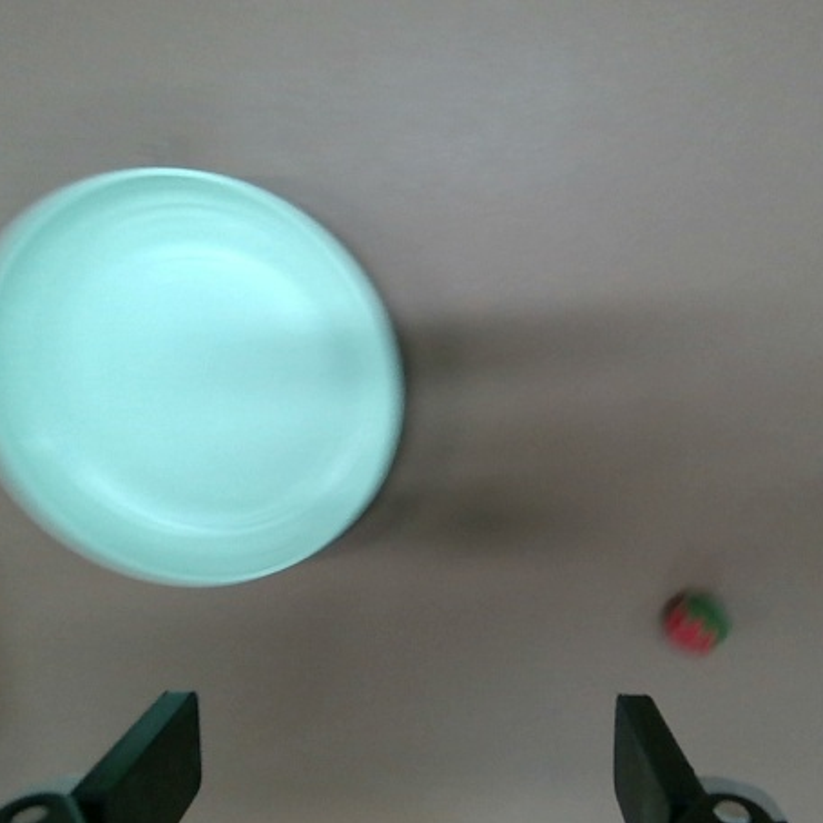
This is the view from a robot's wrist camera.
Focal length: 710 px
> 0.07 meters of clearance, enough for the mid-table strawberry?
yes
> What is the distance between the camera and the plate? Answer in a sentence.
Seen from the camera, the plate lies at a depth of 0.343 meters.
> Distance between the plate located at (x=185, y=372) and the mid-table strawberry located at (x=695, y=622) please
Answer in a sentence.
The vector from the plate to the mid-table strawberry has a length of 0.294 meters.
